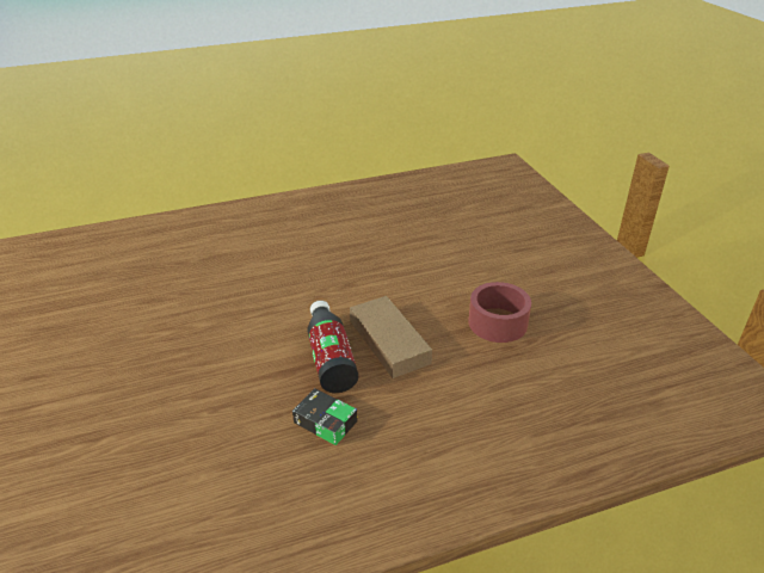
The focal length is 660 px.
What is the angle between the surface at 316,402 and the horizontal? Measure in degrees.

0

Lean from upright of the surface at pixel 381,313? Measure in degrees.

90

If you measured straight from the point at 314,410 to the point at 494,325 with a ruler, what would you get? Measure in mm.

312

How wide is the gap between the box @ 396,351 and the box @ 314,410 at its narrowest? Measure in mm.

96

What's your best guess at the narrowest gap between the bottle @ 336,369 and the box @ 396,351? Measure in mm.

27

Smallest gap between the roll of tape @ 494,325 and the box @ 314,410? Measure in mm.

257

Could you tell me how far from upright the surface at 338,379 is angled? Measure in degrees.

0

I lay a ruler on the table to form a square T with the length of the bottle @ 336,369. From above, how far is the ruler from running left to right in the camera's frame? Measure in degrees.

14

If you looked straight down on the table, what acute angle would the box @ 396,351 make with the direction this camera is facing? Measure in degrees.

27

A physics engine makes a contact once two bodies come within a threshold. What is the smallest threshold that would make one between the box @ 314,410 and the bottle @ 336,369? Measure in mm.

11

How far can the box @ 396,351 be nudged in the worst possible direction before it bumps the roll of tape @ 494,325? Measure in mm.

97

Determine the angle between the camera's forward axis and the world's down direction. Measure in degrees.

53

